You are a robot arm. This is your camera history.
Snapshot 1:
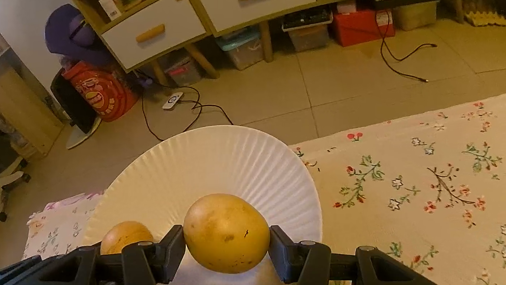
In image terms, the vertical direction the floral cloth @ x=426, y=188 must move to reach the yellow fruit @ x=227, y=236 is down.
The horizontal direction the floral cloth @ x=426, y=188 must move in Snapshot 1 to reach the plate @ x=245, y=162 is left.
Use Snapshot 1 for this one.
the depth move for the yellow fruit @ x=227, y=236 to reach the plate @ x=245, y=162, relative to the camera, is farther
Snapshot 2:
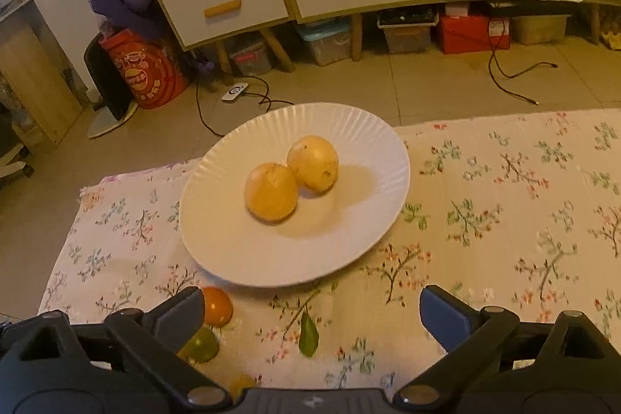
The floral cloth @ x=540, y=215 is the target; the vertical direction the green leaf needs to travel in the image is up.
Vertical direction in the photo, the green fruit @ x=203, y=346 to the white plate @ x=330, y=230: up.
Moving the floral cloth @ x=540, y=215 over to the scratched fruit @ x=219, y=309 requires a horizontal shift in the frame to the left.
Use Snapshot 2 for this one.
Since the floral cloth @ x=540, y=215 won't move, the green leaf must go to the right in the image to meet it.
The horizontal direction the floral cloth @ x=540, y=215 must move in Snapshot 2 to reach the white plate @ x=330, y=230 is left.
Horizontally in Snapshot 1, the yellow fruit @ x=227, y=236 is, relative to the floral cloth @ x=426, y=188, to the left.
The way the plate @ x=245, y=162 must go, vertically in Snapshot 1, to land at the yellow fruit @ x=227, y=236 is down.
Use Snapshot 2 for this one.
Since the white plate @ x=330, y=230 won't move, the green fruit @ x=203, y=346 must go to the right in the image to meet it.
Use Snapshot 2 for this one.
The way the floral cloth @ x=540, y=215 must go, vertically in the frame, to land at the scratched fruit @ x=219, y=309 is down.
